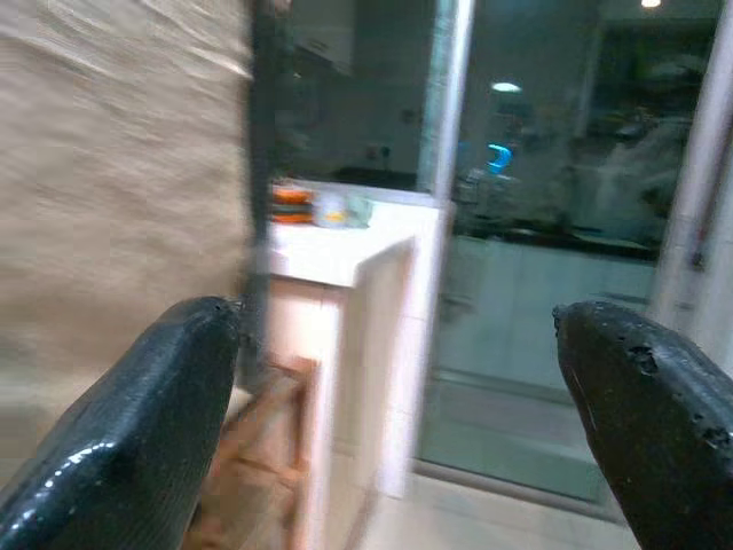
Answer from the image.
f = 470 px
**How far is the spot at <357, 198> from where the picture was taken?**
1.015 m

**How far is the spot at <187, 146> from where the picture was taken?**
0.370 m

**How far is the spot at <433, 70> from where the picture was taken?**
1.090 m

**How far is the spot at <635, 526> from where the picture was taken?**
0.076 m

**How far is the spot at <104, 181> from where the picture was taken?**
0.299 m

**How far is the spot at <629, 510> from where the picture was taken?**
0.077 m

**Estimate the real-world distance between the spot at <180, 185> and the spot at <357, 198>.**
0.665 m

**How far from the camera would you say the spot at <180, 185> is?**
0.367 m

